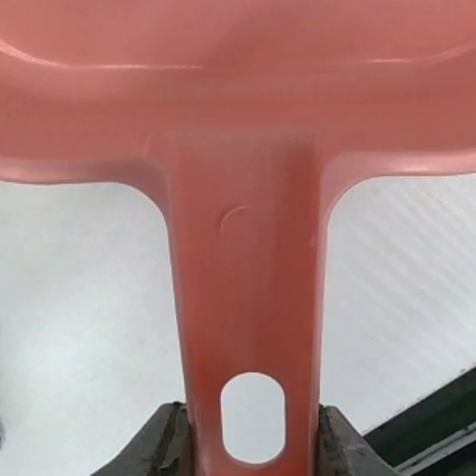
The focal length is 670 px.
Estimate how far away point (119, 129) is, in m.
0.120
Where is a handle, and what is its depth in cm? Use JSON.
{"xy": [244, 209], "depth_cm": 11.9}
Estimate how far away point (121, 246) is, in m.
0.218
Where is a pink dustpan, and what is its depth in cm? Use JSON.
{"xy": [235, 82], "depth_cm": 13.1}
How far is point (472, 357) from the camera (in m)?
0.218
